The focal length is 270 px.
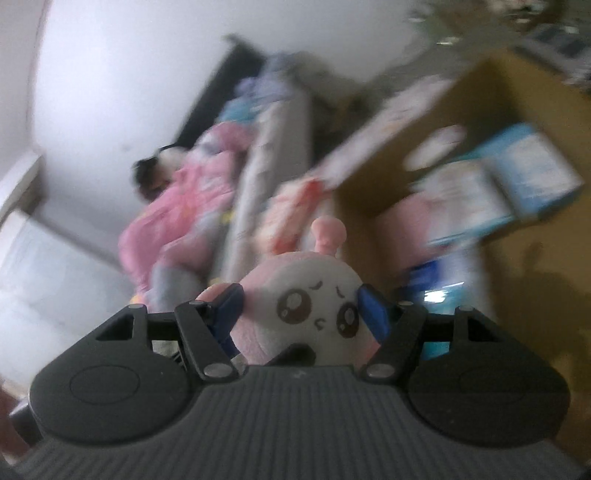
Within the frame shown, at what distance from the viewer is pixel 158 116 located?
204.3 cm

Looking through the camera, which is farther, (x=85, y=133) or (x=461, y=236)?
(x=85, y=133)

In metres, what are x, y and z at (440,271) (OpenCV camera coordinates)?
(0.149, 0.046, 0.264)

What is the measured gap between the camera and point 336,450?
3.6cm

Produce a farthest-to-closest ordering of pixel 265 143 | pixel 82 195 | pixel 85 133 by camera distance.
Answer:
1. pixel 82 195
2. pixel 85 133
3. pixel 265 143

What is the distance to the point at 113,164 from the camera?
2506 mm

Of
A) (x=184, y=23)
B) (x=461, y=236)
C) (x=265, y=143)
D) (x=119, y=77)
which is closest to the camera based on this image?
(x=461, y=236)

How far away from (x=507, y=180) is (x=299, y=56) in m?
1.717

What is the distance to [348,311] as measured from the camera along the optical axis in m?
0.126

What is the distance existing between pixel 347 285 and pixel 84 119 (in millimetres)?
3125

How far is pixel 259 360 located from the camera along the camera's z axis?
118 mm

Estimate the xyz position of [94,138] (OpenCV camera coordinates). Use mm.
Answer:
(-2173, -952, 2222)

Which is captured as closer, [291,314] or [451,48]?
[291,314]

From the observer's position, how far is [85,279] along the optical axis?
98.56 inches

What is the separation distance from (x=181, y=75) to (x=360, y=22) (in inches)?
52.34

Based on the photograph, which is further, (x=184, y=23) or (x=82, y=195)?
(x=82, y=195)

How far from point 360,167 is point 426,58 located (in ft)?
4.743

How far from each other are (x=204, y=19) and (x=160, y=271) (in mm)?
1621

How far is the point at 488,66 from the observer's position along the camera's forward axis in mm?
228

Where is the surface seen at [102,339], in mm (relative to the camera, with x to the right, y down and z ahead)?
(-60, 34, 63)

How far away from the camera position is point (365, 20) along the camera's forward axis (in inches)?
51.71

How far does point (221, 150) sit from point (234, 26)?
981mm

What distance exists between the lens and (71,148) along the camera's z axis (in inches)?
89.98
